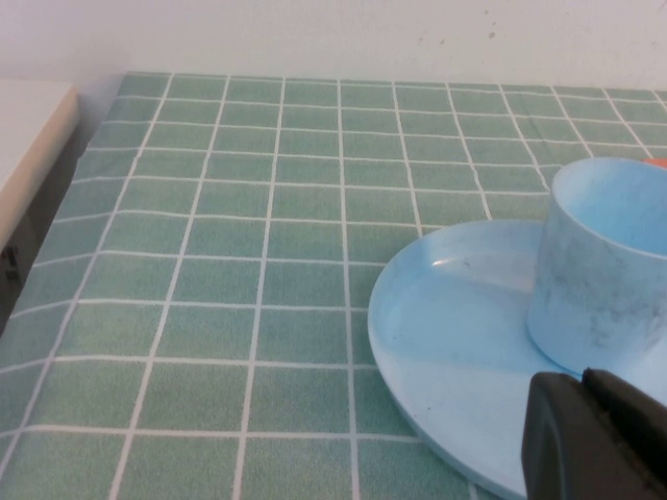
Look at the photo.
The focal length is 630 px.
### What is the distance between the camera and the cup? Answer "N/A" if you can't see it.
29.2 cm.

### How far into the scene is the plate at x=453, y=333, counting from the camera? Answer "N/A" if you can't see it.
36.0 cm.

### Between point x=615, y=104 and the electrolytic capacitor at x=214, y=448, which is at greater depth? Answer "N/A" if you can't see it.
N/A

